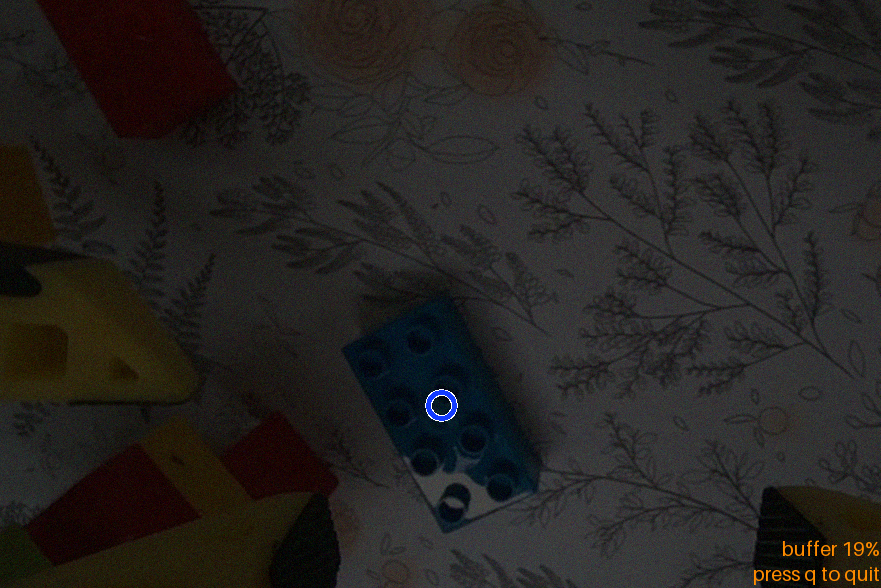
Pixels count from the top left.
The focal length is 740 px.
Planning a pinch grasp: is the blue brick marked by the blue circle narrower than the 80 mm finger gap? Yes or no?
yes

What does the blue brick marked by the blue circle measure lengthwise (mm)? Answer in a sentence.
Judging from the image, the blue brick marked by the blue circle is about 62 mm long.

